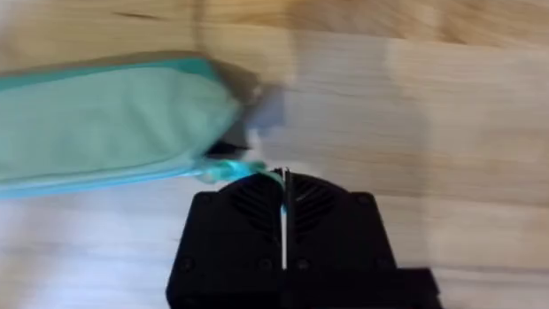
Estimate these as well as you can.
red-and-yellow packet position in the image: not in the image
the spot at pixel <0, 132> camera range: 214 millimeters
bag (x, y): <100, 119>
